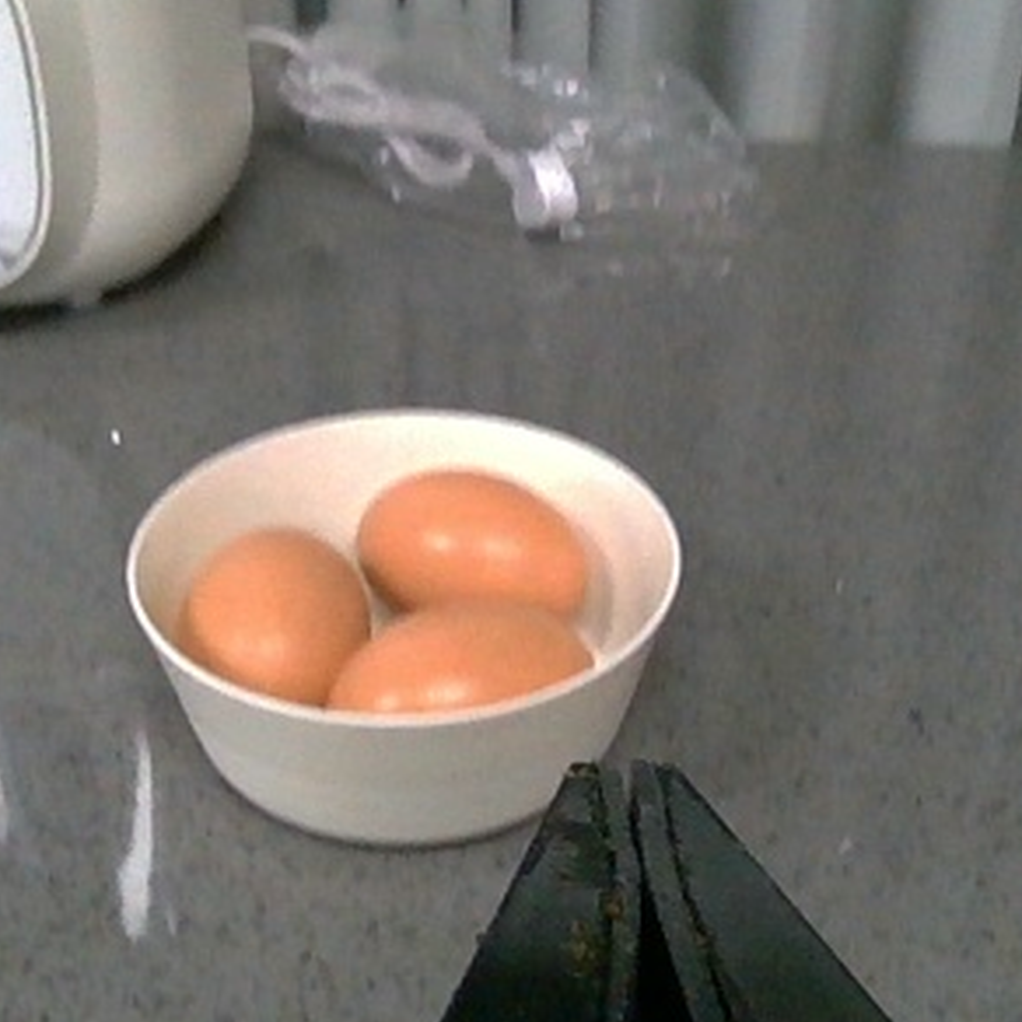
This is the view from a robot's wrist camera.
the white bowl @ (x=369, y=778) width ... 4 inches
